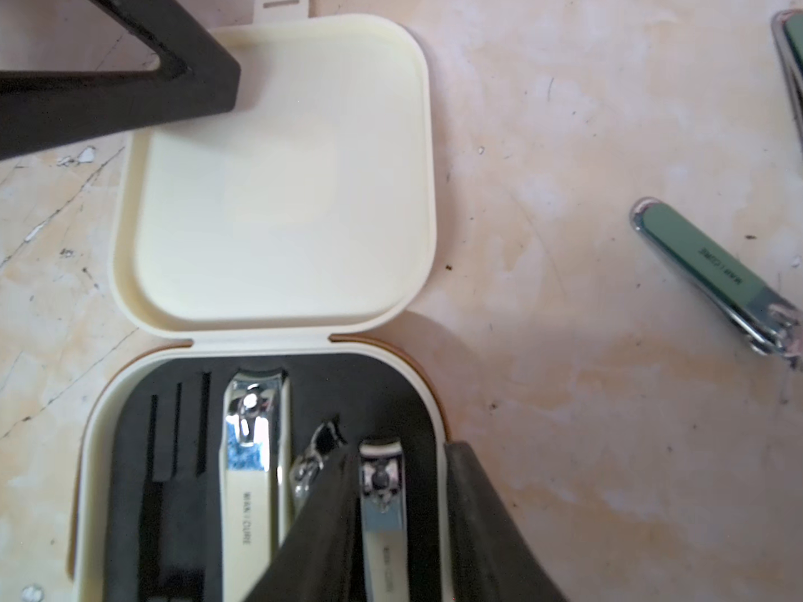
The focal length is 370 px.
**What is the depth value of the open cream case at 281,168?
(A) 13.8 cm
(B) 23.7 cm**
A

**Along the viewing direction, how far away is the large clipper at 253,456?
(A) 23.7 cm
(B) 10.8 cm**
B

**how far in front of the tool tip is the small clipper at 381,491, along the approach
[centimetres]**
0.5 cm

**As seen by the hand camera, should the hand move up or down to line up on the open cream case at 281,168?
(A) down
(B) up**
B

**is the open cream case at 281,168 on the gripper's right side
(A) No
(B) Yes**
A

